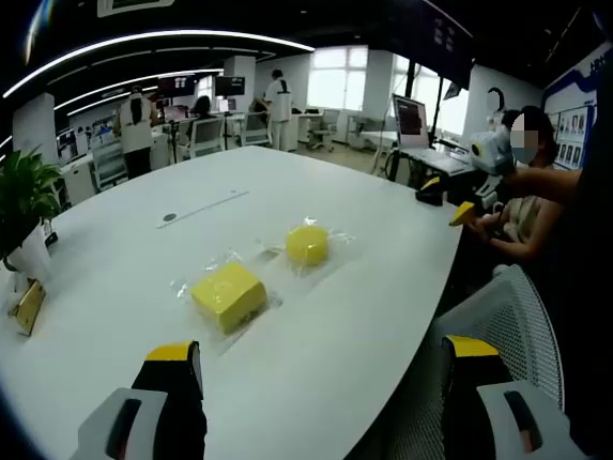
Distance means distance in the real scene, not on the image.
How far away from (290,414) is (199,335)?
15.6cm

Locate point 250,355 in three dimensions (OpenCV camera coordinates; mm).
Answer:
(-70, 152, 240)

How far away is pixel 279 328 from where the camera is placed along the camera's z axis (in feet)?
0.912

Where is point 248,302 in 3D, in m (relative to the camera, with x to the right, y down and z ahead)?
(-0.077, 0.094, 0.282)

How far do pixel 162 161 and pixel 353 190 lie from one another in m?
2.906

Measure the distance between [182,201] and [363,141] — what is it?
15.312 ft

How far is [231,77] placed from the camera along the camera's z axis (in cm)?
287.6

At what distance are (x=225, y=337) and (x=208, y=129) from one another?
8.265ft

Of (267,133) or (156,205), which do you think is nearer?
(156,205)

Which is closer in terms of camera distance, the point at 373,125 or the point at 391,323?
the point at 391,323

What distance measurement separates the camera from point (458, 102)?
9.948 ft

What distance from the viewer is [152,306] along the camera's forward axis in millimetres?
282

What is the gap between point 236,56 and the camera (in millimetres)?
4677

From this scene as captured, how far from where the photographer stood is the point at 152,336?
0.238 meters

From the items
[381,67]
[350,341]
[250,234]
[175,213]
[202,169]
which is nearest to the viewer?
[350,341]

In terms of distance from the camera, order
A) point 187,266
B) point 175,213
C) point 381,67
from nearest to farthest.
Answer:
1. point 187,266
2. point 175,213
3. point 381,67

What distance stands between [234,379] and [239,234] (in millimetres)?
302

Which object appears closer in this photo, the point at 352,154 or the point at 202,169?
the point at 202,169

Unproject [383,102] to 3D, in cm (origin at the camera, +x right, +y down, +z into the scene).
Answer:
(159.5, -275.8, 409.6)

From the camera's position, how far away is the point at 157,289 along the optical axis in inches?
12.33

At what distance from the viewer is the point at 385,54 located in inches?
142.08

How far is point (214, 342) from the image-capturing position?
0.819 feet

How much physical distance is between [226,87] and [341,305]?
12.273 feet
